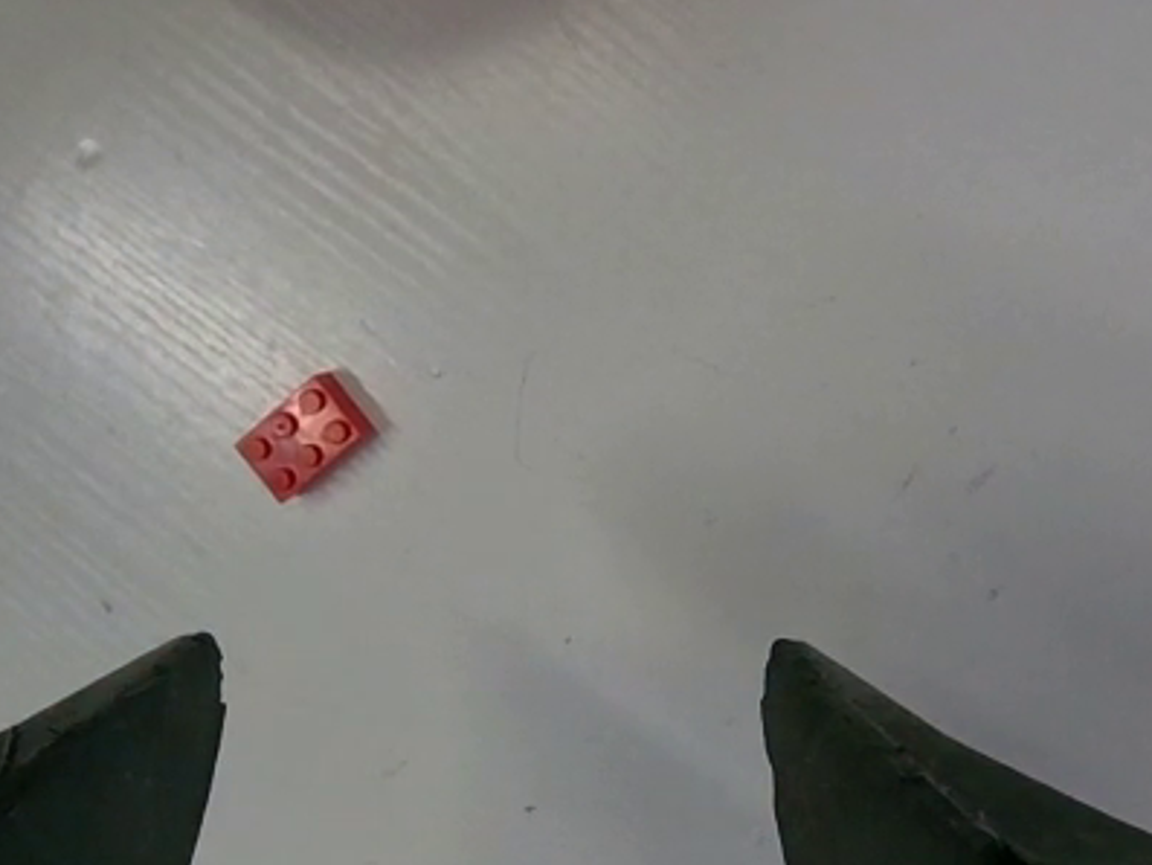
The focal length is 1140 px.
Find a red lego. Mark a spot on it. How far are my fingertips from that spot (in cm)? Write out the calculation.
Where the fingertips would meet: pixel (487, 664), depth ≈ 14.9 cm
Red lego: pixel (314, 428), depth ≈ 23.5 cm
Forward = object depth - fingertip depth = 23.5 - 14.9 = 8.6 cm
Right of the fingertips ≈ -3.9 cm
Down from the fingertips ≈ -3.8 cm
Straight-line distance = √(forward² + right² + down²) = √(8.6² + (-3.9)² + (-3.8)²) = 10.2 cm
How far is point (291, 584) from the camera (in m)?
0.251
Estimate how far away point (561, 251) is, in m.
0.226
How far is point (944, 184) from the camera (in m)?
0.212
